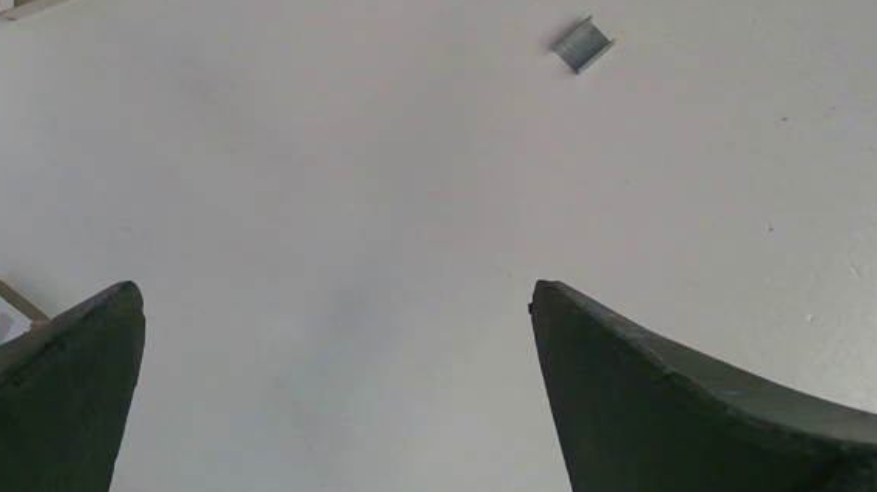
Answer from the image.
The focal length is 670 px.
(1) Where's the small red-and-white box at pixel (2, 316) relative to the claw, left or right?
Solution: Left
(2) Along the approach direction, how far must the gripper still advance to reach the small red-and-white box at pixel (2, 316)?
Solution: 77 millimeters
